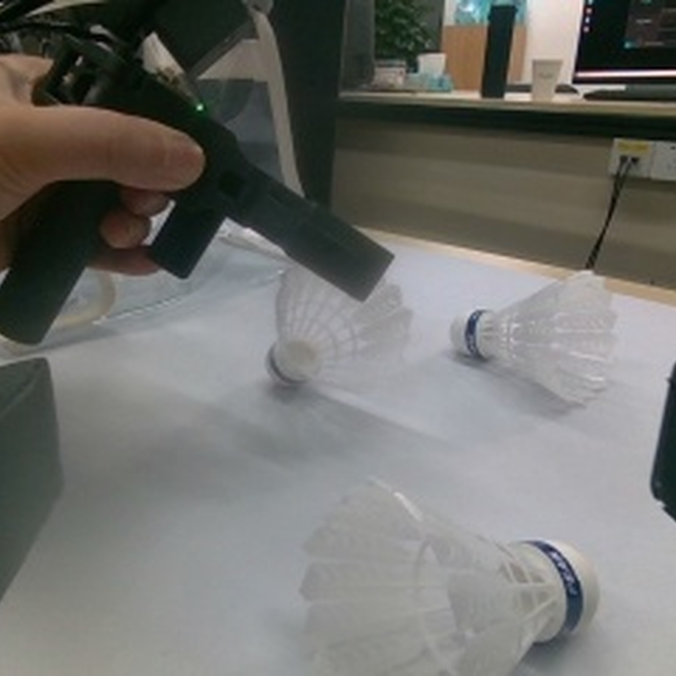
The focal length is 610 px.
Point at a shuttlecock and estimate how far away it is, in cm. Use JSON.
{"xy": [519, 598], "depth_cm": 14.5}
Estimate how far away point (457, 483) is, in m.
0.24
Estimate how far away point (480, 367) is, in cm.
33.0
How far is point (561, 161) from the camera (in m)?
1.47
